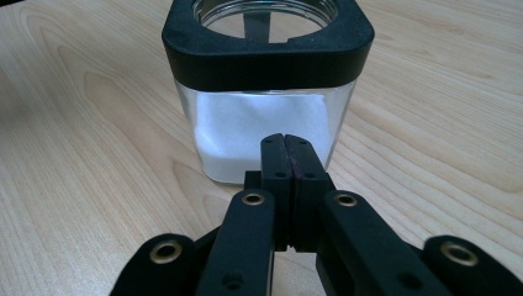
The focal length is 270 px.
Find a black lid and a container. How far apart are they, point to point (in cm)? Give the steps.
Black lid: pixel (220, 63), depth ≈ 8.2 cm
Container: pixel (268, 57), depth ≈ 8.2 cm
Difference across the image ≈ 1.5 cm
Depth difference = 8.2 − 8.2 = 0.0 cm
Total distance = √(difference across the image² + depth difference²) = √(1.5² + 0.0²) = 1.5 cm
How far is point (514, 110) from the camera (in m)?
0.184
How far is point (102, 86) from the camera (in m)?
0.203
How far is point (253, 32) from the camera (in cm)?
14.0
